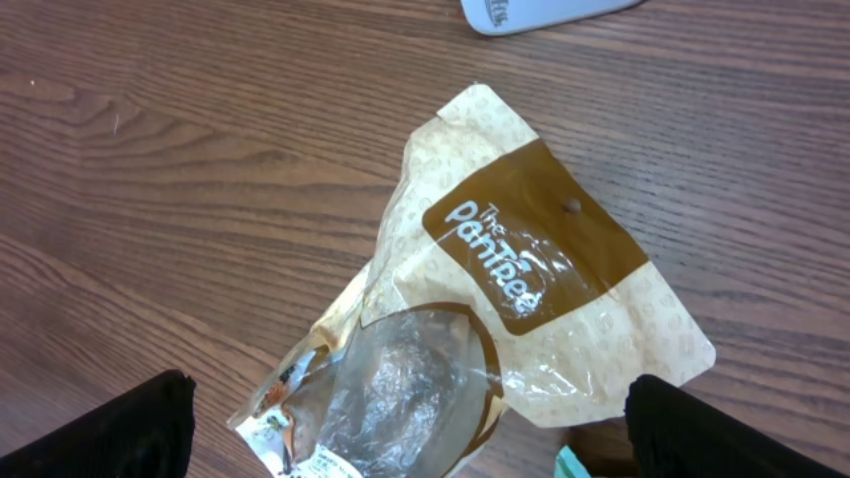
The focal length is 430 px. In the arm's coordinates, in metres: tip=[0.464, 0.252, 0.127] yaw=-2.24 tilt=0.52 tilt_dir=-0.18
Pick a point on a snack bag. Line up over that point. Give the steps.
Snack bag: pixel (509, 310)
Going straight down, the gripper lands at: (476, 328)
Offset right in the picture ≈ 0.013 m
Offset up in the picture ≈ 0.008 m
Picture right, in the arm's axes = (cos(yaw), sin(yaw)) = (cos(-2.24), sin(-2.24)) = (-0.620, -0.784)
Picture up, in the arm's axes = (-sin(yaw), cos(yaw)) = (0.784, -0.620)
Move = offset right · picture right + offset up · picture up = 0.013 · (-0.620, -0.784) + 0.008 · (0.784, -0.620) = (-0.002, -0.015) m
New position = tip + move = (0.464, 0.252) + (-0.002, -0.015) = (0.462, 0.237) m
Distance to move = √((-0.002)² + (-0.015)²) = 0.015 m
Lined up before the move (within 0.02 m)? 0.015 < 0.02, so yes
